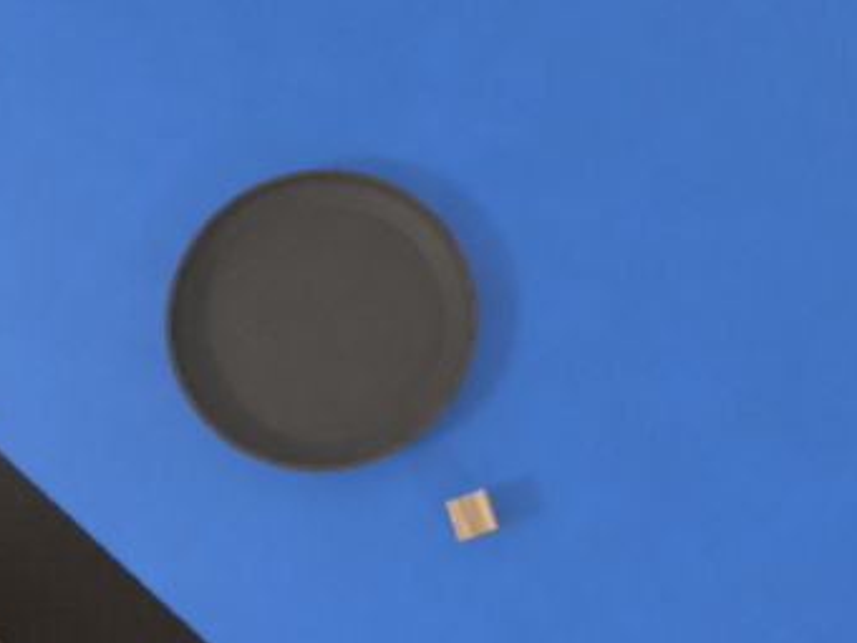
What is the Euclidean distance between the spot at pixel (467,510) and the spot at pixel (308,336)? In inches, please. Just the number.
7.1
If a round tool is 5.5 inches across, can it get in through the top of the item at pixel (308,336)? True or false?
True.
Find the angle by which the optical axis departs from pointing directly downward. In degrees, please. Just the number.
11
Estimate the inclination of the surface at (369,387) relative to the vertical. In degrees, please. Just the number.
90
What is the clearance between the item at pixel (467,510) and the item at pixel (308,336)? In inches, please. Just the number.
2.0
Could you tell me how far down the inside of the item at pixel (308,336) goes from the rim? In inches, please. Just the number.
0.8
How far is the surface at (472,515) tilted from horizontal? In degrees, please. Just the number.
0
